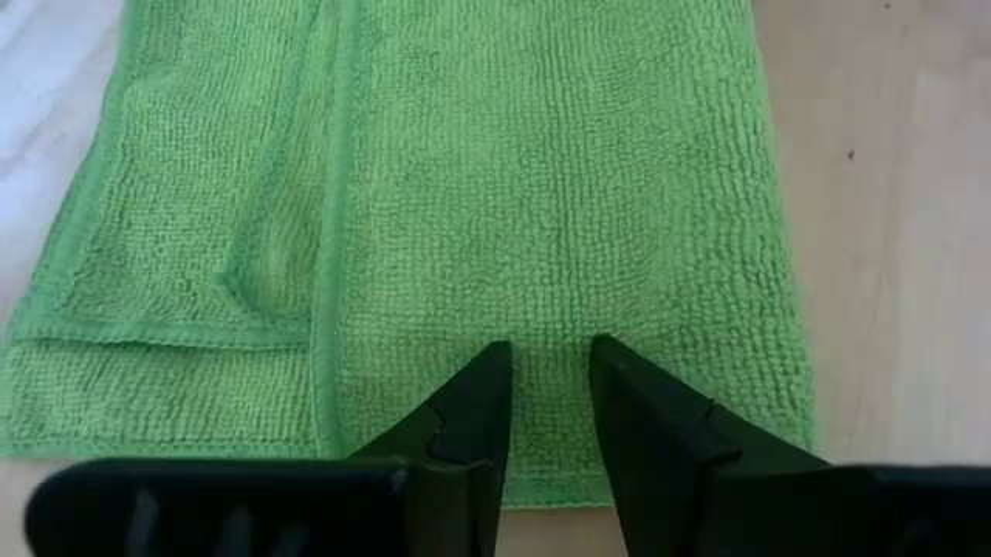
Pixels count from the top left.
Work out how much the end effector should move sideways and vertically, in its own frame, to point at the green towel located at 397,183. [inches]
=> Left by 1.5 inches / up by 1.4 inches
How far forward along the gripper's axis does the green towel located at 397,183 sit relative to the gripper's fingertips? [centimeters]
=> 3.5 centimeters
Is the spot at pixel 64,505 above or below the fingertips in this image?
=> Below
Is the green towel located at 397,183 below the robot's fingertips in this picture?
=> No
